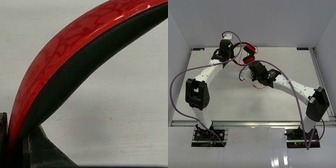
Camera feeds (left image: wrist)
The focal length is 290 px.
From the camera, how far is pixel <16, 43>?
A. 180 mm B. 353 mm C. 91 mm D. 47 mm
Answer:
B. 353 mm
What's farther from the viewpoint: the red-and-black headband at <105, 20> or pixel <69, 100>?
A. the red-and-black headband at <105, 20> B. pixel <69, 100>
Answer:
B. pixel <69, 100>
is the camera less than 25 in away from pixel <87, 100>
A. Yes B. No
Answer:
A. Yes
